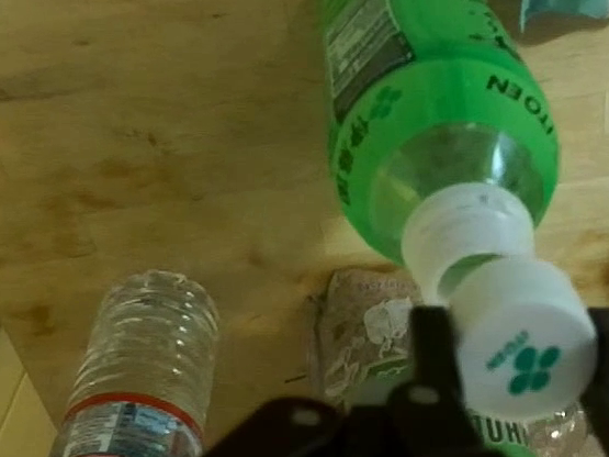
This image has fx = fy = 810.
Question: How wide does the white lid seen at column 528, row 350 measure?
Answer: ~0.026m.

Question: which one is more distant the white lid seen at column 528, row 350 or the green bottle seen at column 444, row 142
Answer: The green bottle.

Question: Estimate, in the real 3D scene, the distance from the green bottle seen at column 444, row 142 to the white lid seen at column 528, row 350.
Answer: ~0.067m.

